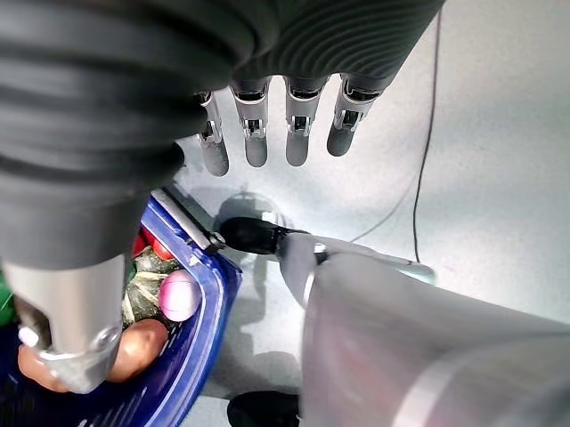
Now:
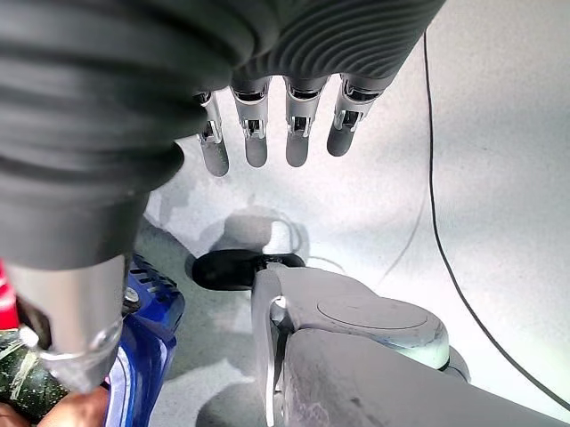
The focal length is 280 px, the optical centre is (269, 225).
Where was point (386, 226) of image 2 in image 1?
[389, 213]
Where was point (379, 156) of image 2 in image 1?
[387, 149]
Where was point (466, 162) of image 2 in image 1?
[464, 159]
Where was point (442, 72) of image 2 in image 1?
[450, 76]
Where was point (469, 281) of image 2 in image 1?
[457, 265]
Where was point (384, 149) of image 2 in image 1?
[392, 144]
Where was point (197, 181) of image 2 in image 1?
hidden
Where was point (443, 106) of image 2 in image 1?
[449, 107]
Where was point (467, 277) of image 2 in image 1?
[455, 261]
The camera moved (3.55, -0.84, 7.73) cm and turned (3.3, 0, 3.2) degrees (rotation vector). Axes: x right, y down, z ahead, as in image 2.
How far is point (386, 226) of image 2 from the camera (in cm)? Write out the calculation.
Match in image 1: (389, 213)
Lens distortion: small
Without the rotation = (389, 213) rotated by (-3.3, 0, -3.2) degrees = (388, 222)
Parallax in y = 222 - 226 = -4 px, too small to triangulate
Depth ≈ 56.7 cm
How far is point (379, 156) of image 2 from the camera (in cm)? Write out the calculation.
Match in image 1: (387, 149)
Lens distortion: small
Without the rotation = (387, 149) rotated by (-3.3, 0, -3.2) degrees = (381, 160)
Parallax in y = 160 - 156 = 4 px, too small to triangulate
Depth ≈ 57.1 cm
